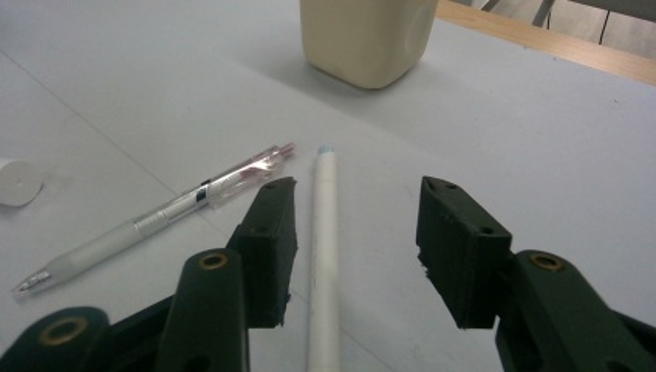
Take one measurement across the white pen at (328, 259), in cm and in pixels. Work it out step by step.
Actual size: about 1.2 cm
Endpoints: (311, 259), (338, 260)
Size in pixels = sqrt((338 - 311)^2 + (260 - 259)^2) = 27 px
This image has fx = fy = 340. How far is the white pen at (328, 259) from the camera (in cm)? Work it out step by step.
Distance from the camera = focal length * actual size / size in pixels = 340 * 1.2 / 27 = 15.1 cm
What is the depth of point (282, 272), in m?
0.079
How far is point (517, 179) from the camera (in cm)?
20.2
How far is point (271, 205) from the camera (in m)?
0.087
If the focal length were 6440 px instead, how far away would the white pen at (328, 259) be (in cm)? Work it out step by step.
Distance from the camera = focal length * actual size / size in pixels = 6440 * 1.2 / 27 = 286.2 cm
